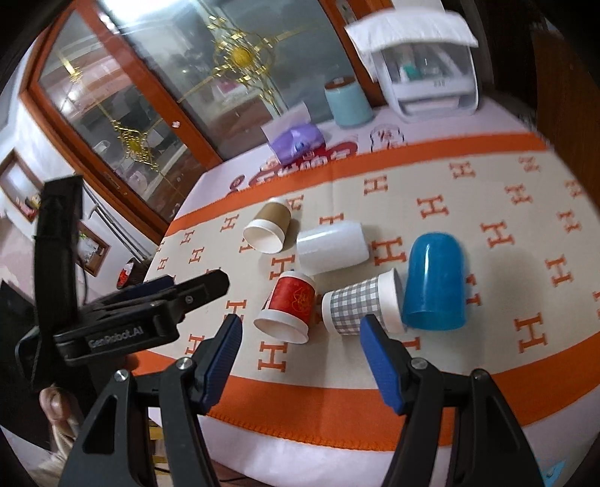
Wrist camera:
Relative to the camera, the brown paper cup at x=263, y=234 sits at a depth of 15.3 inches.
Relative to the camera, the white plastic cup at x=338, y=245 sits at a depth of 11.6 inches.
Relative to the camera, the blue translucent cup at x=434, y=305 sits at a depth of 7.4 inches.
